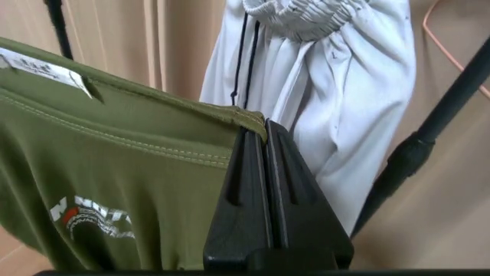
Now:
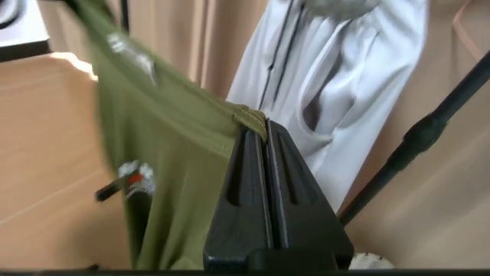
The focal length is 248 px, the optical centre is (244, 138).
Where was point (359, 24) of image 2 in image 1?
[326, 45]
